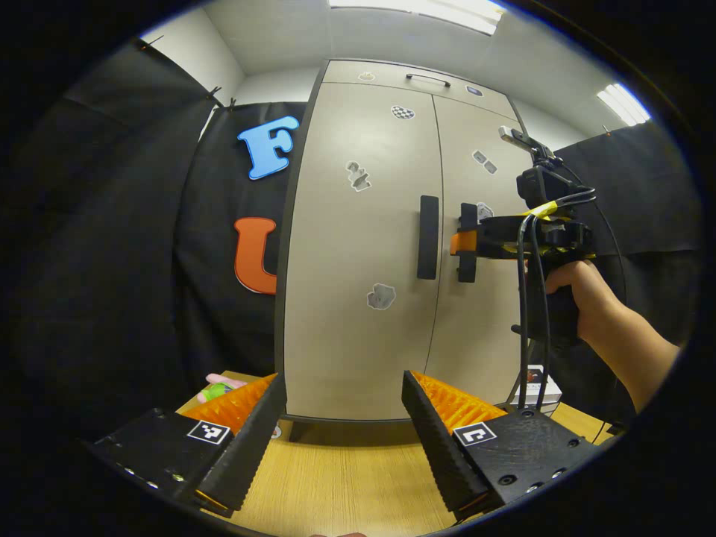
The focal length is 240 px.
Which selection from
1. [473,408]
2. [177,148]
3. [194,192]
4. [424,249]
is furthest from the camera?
[194,192]

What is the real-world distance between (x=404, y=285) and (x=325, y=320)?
13.7cm

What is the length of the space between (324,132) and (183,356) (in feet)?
3.141

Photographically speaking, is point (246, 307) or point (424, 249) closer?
point (424, 249)

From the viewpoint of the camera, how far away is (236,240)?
765 mm

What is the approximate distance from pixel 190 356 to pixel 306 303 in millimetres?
755

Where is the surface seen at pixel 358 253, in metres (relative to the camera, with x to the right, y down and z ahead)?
(0.001, -0.025, 0.359)

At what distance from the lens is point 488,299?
37.5 cm

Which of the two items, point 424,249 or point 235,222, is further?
point 235,222

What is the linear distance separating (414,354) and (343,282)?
0.594ft

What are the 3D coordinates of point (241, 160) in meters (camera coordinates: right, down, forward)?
(-0.450, -0.479, 0.760)

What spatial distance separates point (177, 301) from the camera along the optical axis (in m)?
0.688

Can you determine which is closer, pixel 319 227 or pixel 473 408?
pixel 473 408

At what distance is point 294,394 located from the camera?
356mm

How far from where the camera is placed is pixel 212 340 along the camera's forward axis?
2.459 ft

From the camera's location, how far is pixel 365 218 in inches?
14.13

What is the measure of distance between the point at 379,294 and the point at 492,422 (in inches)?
11.69

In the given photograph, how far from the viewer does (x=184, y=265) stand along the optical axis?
2.291 feet

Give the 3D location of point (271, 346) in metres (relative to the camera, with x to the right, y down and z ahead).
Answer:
(-0.319, 0.325, 0.794)

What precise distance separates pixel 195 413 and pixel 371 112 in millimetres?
511

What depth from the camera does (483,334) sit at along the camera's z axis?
375 mm

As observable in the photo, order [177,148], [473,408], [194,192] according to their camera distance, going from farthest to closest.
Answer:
[194,192] > [177,148] > [473,408]

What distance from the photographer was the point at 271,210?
792 mm
